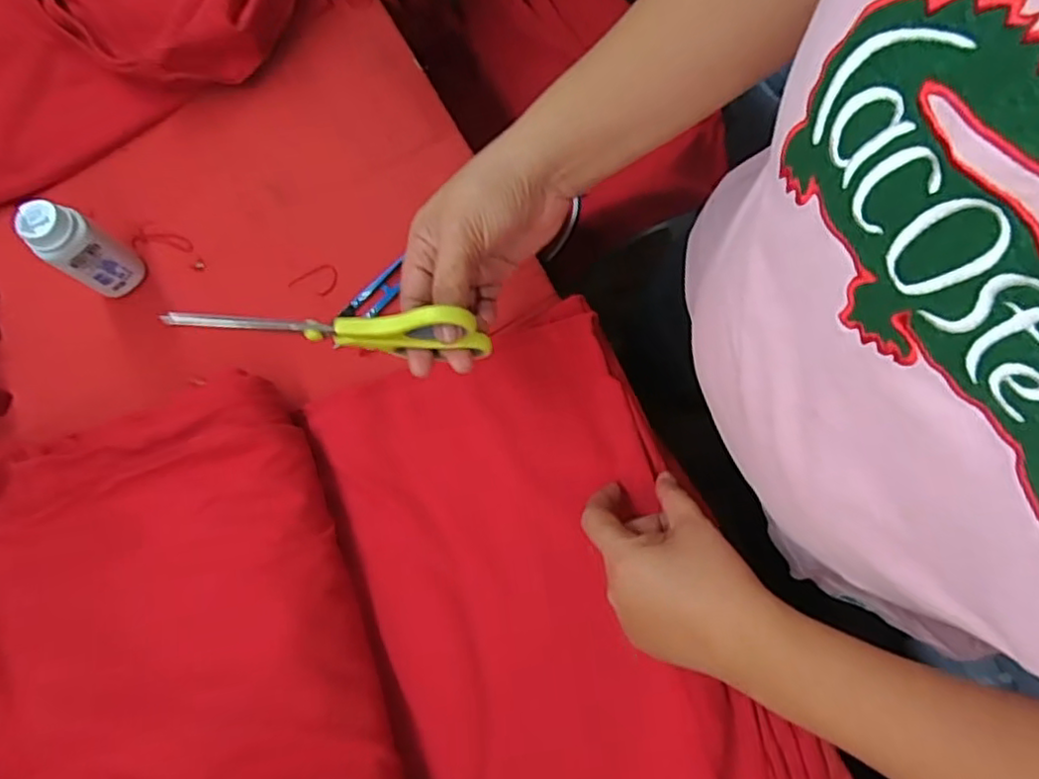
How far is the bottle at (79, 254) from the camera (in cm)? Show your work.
Edge pixels: (18, 205), (133, 291)
Real size parallel to the image plane ≈ 11.3 cm
Size in pixels = √((133 - 18)² + (291 - 205)²) = 144 px
Focal length ≈ 660 px
Distance = focal length · real size / size in pixels = 660 · 11.3 / 144 = 51.8 cm
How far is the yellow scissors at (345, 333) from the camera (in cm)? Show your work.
Edge pixels: (159, 318), (480, 331)
Real size parallel to the image plane ≈ 19.4 cm
Size in pixels = √((480 - 159)² + (331 - 318)²) = 321 px
Distance = focal length · real size / size in pixels = 660 · 19.4 / 321 = 39.9 cm
